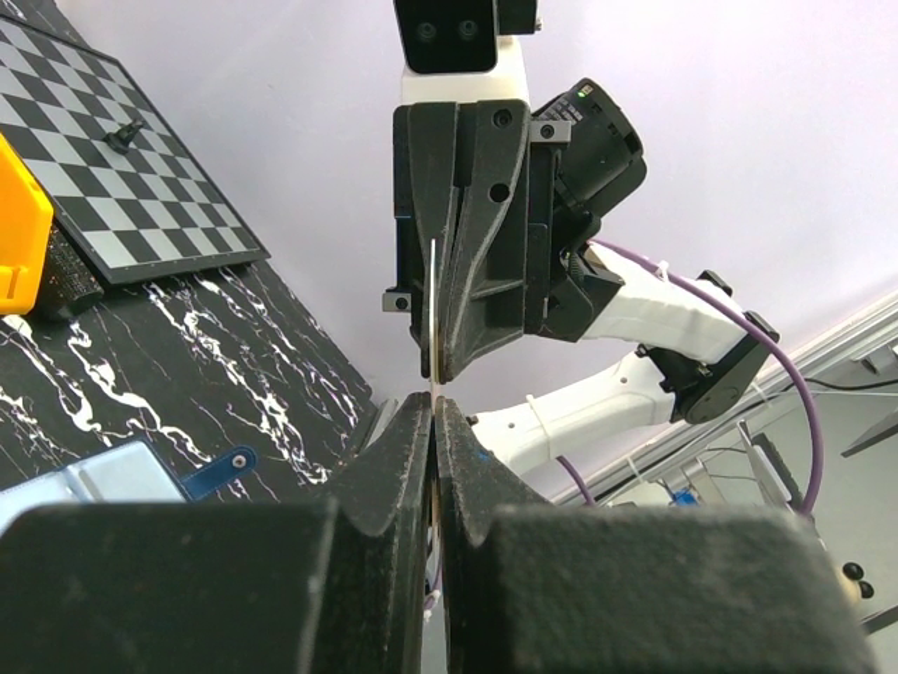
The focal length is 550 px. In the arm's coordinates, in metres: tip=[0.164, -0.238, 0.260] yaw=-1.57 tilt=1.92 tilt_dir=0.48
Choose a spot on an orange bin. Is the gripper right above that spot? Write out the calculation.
Orange bin: pixel (25, 209)
Spot straight below the gripper: below the image
Error right in the image ≈ -0.186 m
Error up in the image ≈ 0.196 m
Image right, in the arm's axes = (cos(yaw), sin(yaw)) = (cos(-1.57), sin(-1.57)) = (0.001, -1.000)
Image up, in the arm's axes = (-sin(yaw), cos(yaw)) = (1.000, 0.001)
Move = error right × image right + error up × image up = -0.186 × (0.001, -1.000) + 0.196 × (1.000, 0.001) = (0.196, 0.186) m
Goal = tip + move = (0.164, -0.238) + (0.196, 0.186) = (0.360, -0.052) m
Distance to move = √(0.196² + 0.186²) = 0.270 m
Lined up (within 0.02 m)? 0.270 ≥ 0.02, so no
